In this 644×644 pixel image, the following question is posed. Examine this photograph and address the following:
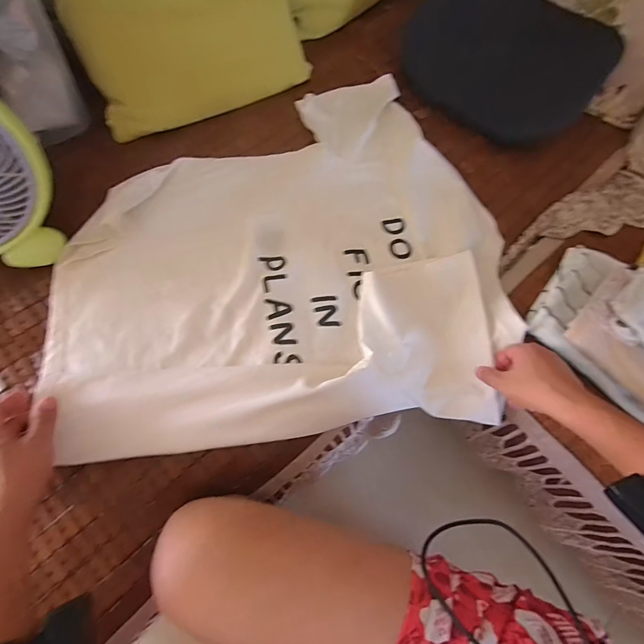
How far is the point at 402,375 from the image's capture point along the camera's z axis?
0.58 m

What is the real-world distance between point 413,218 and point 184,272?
363mm

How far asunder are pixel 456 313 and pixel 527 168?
1.107 feet

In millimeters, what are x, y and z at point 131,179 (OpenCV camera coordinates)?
(-290, -217, 585)

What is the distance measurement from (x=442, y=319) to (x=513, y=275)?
16.3cm

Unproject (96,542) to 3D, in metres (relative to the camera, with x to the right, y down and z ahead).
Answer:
(-0.258, 0.251, 0.432)

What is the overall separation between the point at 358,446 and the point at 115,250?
1.678ft

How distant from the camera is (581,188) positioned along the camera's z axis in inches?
29.21

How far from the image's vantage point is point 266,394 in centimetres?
50.3

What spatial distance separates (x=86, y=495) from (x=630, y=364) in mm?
711

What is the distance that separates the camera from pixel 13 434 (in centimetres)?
40.9

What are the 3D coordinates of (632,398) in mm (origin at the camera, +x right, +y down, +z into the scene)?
(417, 102, 533)

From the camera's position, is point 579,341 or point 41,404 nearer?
point 41,404

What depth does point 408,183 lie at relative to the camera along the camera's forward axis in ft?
2.08

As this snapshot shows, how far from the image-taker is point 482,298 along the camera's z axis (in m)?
0.59

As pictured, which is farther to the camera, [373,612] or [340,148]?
[340,148]

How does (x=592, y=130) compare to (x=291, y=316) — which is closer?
(x=291, y=316)

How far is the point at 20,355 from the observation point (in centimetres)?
50.4

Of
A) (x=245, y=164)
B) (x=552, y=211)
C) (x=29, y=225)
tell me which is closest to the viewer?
(x=29, y=225)

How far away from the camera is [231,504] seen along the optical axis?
1.254 feet

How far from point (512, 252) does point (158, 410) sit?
603 mm

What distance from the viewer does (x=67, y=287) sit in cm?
52.7

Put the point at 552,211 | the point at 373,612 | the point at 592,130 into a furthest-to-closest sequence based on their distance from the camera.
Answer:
1. the point at 592,130
2. the point at 552,211
3. the point at 373,612
